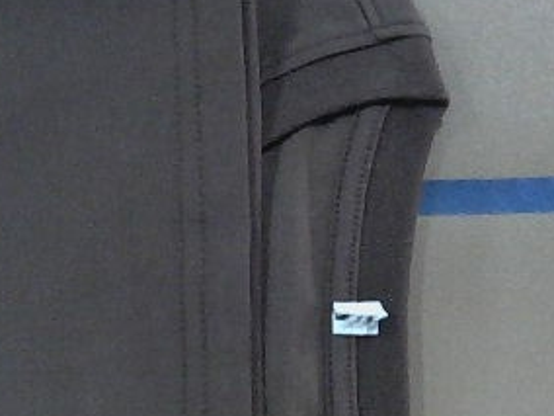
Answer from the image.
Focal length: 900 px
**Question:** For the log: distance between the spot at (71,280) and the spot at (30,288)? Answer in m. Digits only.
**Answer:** 0.013

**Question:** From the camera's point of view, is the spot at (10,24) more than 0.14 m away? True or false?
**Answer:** true

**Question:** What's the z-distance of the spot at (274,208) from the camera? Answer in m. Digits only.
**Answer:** 0.255

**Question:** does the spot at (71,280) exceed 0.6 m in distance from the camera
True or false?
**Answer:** false

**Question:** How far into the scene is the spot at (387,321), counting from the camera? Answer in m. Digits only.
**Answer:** 0.246

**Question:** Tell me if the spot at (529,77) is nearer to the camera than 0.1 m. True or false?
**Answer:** false

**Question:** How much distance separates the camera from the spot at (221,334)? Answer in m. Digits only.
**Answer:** 0.250

